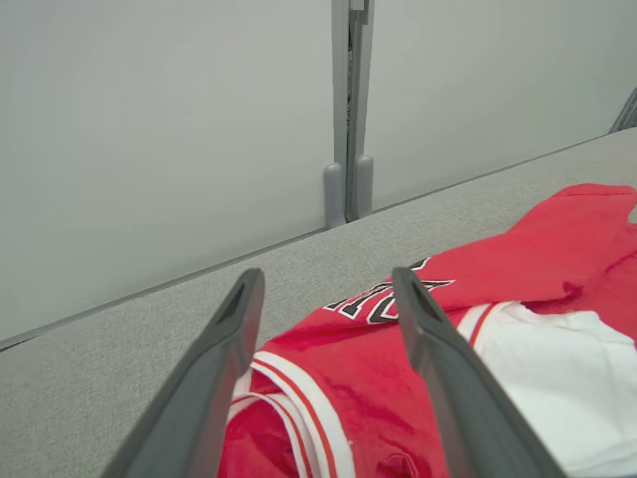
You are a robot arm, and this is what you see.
**Question:** Tell me if point column 575, row 135 is farther away than point column 559, row 359. (yes/no)
**Answer:** yes

**Question:** At what distance from the camera does point column 49, row 145 appear? Answer in centimetres.
**Answer:** Depth: 40.3cm.

**Question:** Need to know the nearer one: point column 54, row 209 or point column 568, row 208.
**Answer:** point column 568, row 208

